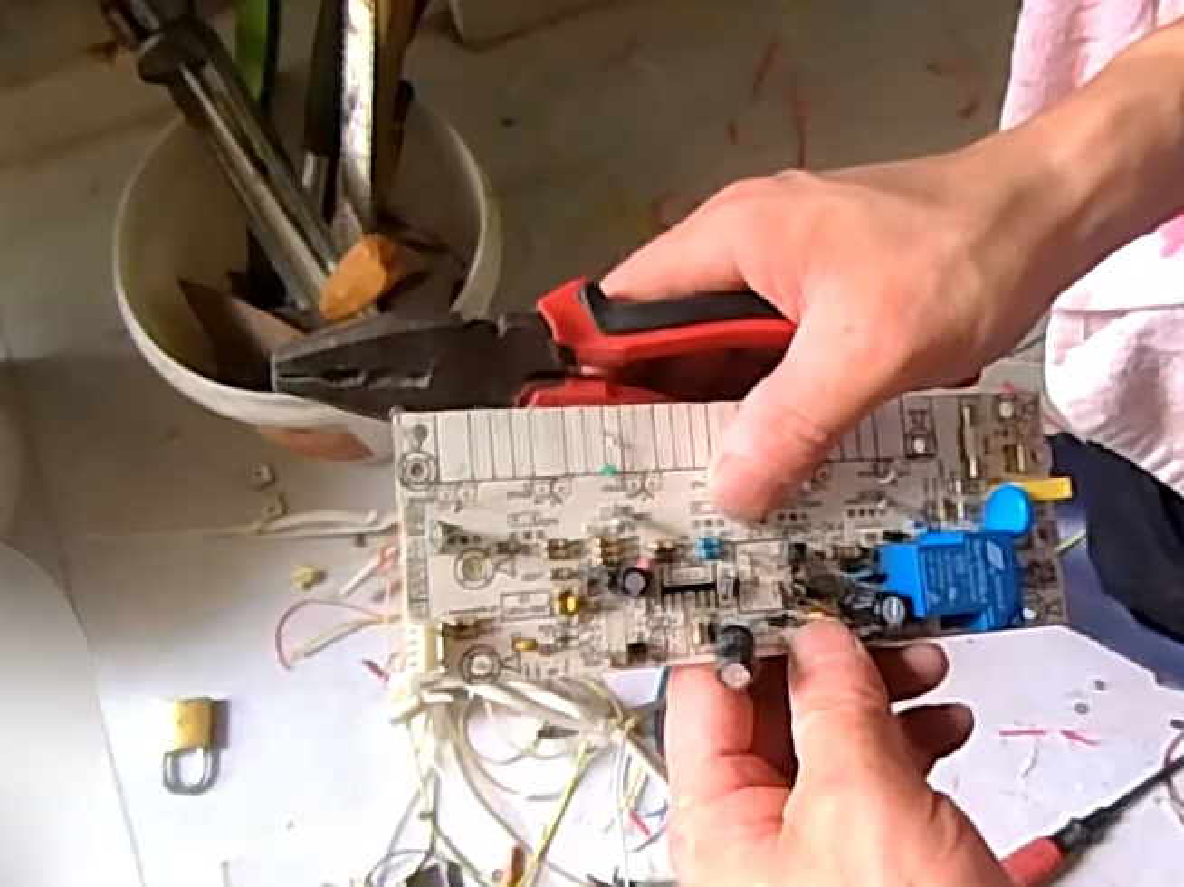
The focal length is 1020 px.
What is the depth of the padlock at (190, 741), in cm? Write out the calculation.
Edge pixels: (190, 698), (190, 795)
Actual size ≈ 6.3 cm
Apparent size = 795 − 698 = 97 px
Depth = focal length × actual size ÷ apparent size = 1020 × 6.3 ÷ 97 = 66.2 cm
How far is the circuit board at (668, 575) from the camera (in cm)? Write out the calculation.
Edge pixels: (399, 528), (1070, 498)
Actual size ≈ 18.2 cm
Apparent size = √((1070 − 399)² + (528 − 498)²) = 672 px
Depth = focal length × actual size ÷ apparent size = 1020 × 18.2 ÷ 672 = 27.6 cm
